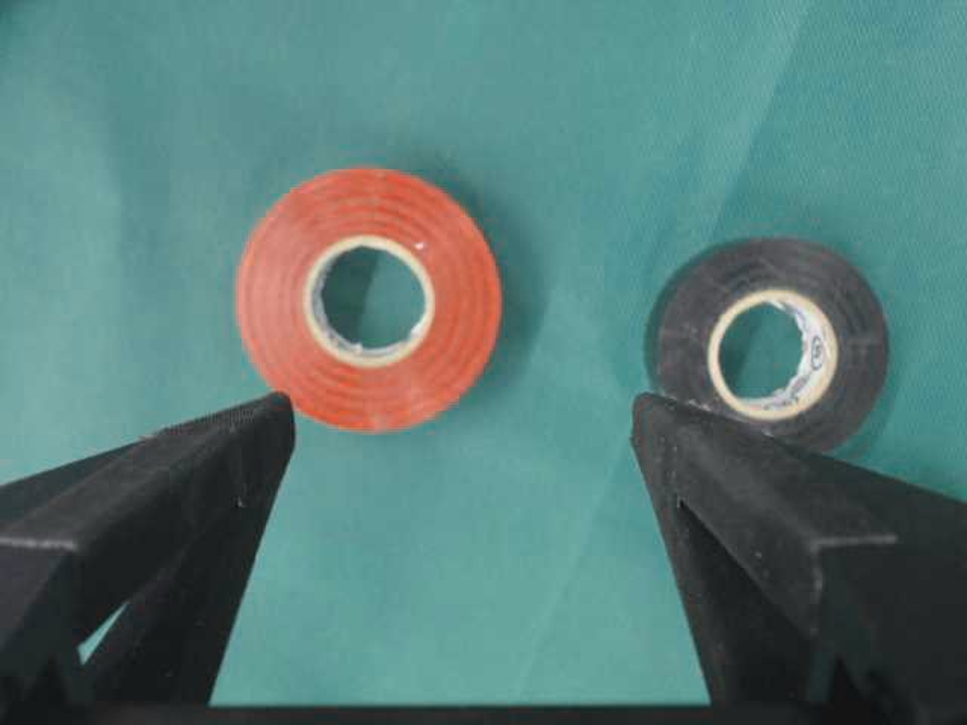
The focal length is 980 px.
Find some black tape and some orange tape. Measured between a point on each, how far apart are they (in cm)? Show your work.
Black tape: pixel (688, 340), depth: about 27.2 cm
Orange tape: pixel (466, 323), depth: about 27.0 cm
Offset across the image: about 6.2 cm
Depth offset = 27.2 - 27.0 = 0.2 cm
Distance = sqrt(offset across the image^2 + depth offset^2) = sqrt(6.2^2 + 0.2^2) = 6.2 cm
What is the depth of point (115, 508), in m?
0.10
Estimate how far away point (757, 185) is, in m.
0.28
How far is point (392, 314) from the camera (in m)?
0.28
